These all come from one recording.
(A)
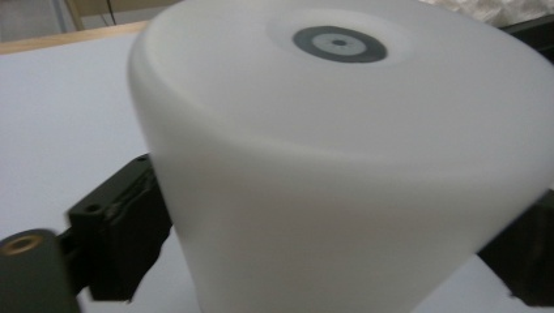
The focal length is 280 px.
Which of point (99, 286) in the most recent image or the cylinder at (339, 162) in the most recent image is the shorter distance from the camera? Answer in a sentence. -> Checking point (99, 286) in the most recent image against the cylinder at (339, 162) in the most recent image, the one with less depth is the cylinder at (339, 162) in the most recent image.
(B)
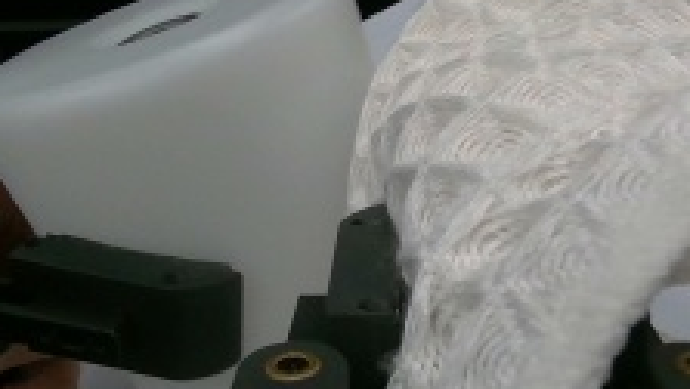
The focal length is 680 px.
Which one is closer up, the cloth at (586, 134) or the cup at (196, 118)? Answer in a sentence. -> Between the cloth at (586, 134) and the cup at (196, 118), the one closer to the camera is the cloth.
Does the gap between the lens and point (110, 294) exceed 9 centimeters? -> Yes
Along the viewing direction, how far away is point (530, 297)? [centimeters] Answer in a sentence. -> Relative to the camera, point (530, 297) sits at a depth of 6.7 centimeters.
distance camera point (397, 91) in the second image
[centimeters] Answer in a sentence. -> The distance from the camera to point (397, 91) in the second image is 10.3 centimeters.
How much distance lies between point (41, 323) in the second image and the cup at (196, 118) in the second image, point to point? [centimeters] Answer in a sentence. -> distance from point (41, 323) in the second image to the cup at (196, 118) in the second image is roughly 4.4 centimeters
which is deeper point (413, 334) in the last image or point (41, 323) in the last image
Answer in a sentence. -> Out of point (413, 334) in the last image and point (41, 323) in the last image, the one further from the camera is point (41, 323) in the last image.
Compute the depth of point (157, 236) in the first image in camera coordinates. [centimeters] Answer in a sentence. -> From the lens, point (157, 236) in the first image is about 8.0 centimeters away.
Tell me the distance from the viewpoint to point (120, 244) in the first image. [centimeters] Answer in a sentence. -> The distance between the lens and point (120, 244) in the first image is 6.6 centimeters.
